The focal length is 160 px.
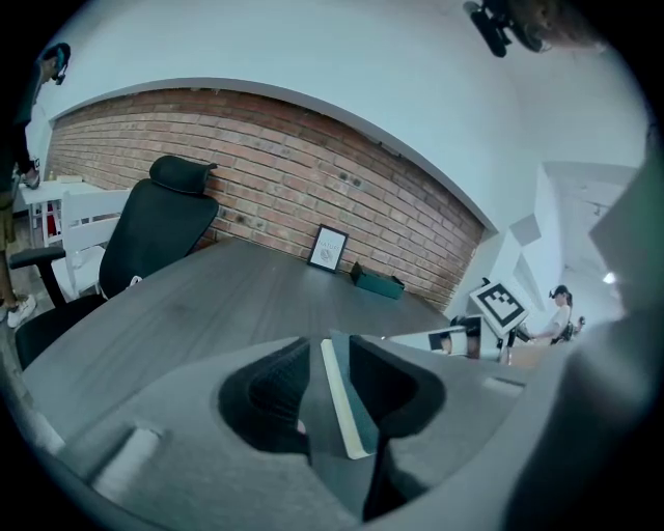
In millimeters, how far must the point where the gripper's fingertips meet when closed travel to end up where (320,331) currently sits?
243

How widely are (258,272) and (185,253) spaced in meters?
0.27

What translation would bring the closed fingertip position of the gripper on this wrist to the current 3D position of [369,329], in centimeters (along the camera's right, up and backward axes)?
(10.0, -13.3, -29.5)

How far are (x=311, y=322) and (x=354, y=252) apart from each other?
515 mm

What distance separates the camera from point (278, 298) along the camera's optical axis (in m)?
0.39

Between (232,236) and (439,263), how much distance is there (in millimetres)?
1215

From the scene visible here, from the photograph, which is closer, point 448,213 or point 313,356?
point 313,356

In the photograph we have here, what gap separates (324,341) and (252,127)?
88.6 centimetres

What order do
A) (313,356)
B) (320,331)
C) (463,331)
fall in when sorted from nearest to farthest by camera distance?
(463,331) → (313,356) → (320,331)

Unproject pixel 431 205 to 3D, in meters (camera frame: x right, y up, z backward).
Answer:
(0.579, 0.324, -0.785)

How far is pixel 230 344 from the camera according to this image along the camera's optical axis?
0.684 ft

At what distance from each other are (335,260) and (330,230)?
0.14 metres

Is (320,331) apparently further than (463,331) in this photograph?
Yes

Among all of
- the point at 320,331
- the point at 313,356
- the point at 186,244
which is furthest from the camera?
the point at 186,244

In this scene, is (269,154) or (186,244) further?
(269,154)

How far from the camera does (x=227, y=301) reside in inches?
11.55

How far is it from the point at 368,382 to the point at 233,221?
79.4 centimetres

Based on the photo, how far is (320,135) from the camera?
59.9 cm

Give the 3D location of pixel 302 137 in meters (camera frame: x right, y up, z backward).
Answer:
(-0.127, 0.564, -0.592)

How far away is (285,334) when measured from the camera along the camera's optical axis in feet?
0.93

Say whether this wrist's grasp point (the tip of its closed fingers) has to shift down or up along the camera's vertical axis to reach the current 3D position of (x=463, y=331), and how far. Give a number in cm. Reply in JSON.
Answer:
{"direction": "down", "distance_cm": 2.6}

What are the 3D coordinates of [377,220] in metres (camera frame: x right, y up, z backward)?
(0.237, 0.212, -0.765)

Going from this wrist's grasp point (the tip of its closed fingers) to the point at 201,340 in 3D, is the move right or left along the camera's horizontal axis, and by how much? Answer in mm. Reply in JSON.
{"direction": "left", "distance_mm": 208}

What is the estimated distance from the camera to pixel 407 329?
476 mm

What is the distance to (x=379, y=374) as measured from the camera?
0.251 feet

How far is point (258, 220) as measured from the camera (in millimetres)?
677

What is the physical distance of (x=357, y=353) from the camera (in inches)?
3.88
